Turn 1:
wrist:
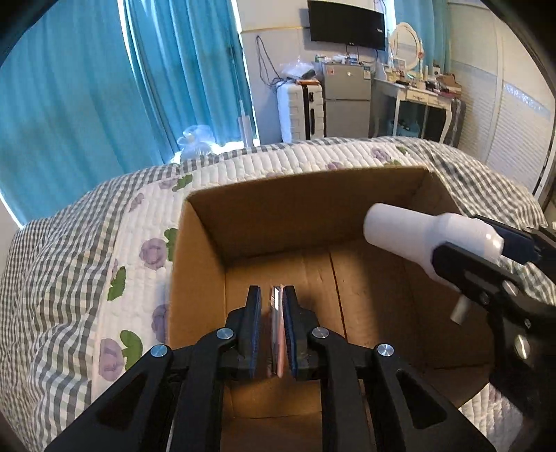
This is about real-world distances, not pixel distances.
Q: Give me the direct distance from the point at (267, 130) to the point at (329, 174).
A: About 1.978 metres
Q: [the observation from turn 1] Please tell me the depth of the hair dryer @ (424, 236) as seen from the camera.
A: About 0.099 metres
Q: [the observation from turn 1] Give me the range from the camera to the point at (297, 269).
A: About 0.232 metres
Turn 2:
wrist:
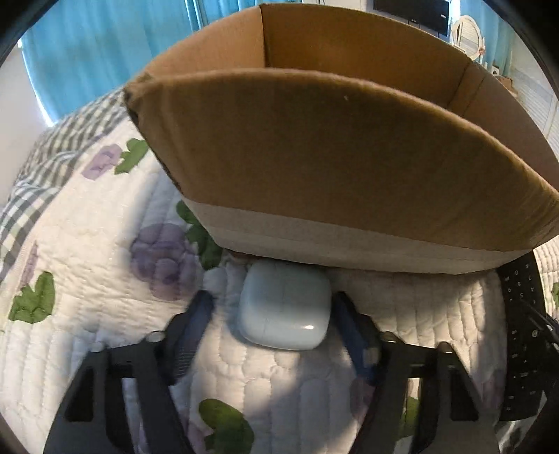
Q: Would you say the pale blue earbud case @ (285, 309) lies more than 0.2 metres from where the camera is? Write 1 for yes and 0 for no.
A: 0
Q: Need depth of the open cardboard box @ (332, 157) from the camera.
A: About 0.040 metres
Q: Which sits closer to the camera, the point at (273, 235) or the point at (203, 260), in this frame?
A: The point at (273, 235)
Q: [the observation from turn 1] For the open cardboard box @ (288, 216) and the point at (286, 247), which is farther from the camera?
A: The point at (286, 247)
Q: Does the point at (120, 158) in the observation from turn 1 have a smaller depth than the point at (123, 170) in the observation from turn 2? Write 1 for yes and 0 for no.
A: 0
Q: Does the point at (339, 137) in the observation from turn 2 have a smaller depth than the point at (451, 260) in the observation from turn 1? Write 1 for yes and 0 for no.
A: 1
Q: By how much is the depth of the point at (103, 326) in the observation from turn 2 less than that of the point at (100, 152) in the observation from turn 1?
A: 0.801 metres
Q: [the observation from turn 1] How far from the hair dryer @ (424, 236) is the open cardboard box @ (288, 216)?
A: About 0.116 metres
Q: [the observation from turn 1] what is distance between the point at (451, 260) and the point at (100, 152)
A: About 1.451 metres
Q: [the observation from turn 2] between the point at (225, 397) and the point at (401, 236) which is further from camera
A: The point at (225, 397)
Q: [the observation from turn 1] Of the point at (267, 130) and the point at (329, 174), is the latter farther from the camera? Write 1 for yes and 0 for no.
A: 0
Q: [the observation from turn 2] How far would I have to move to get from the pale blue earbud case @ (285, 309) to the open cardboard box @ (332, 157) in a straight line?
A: About 0.082 metres
